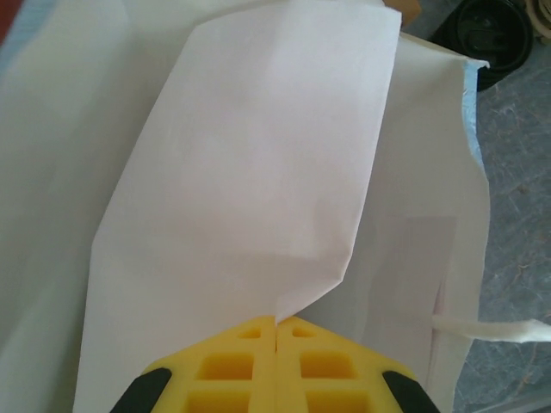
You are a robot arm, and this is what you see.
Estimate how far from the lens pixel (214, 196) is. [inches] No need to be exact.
4 inches
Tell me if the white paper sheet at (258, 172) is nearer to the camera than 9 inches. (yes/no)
yes
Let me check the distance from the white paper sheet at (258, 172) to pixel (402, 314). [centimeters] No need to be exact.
6 centimeters
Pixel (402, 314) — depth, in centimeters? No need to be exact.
11 centimeters
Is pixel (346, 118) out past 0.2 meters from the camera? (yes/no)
no
